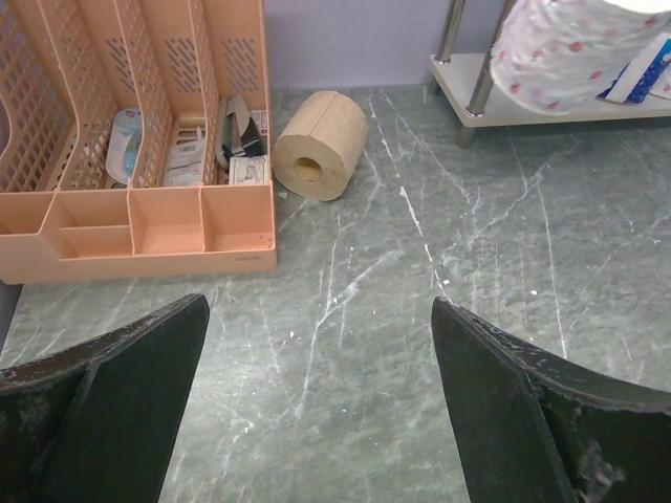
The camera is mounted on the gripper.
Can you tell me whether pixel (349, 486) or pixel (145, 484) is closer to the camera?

pixel (145, 484)

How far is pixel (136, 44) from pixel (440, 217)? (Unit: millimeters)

462

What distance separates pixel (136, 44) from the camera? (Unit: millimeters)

515

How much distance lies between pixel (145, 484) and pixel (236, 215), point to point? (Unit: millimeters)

429

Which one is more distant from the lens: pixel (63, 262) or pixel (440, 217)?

pixel (440, 217)

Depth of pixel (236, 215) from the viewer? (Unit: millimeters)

516

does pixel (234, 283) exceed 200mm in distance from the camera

yes

